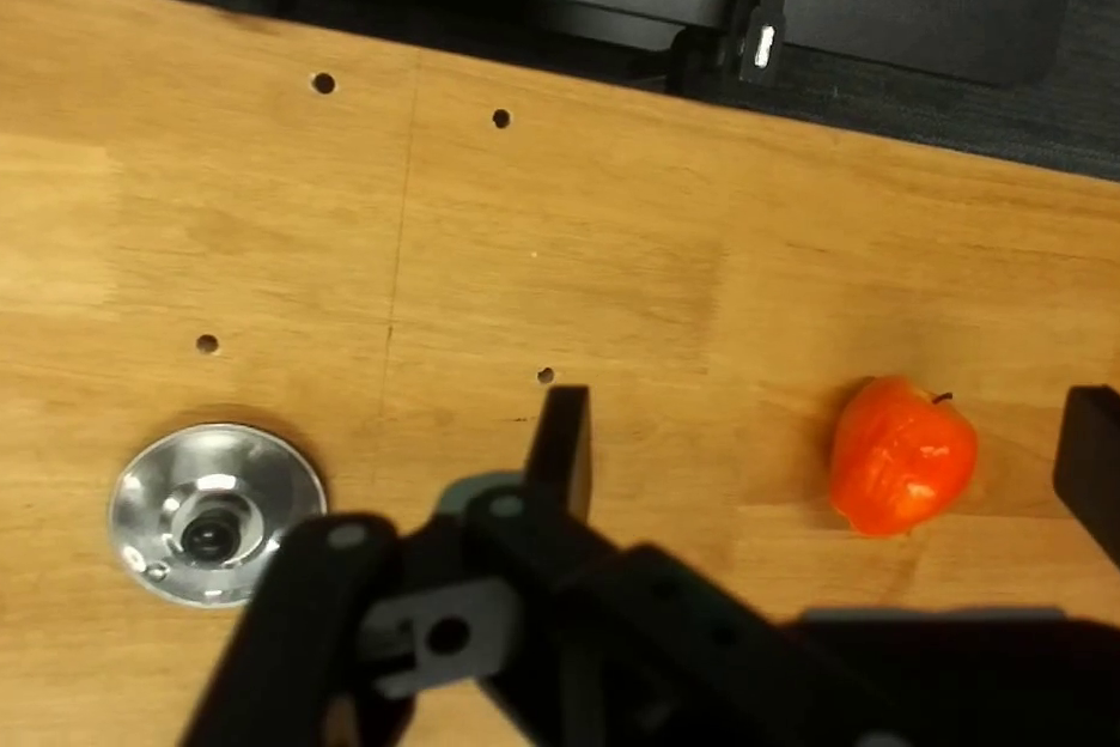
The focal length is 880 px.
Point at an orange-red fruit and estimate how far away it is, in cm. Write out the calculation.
Location: (905, 456)
Endpoints: (904, 377), (904, 533)
Span in pixels = 533 - 377 = 156 px
Actual span: about 8.3 cm
Distance from the camera = focal length * actual span / span in pixels = 880 * 8.3 / 156 = 46.8 cm
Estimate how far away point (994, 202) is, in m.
0.504
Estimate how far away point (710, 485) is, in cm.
49.7
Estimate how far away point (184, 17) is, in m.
0.376
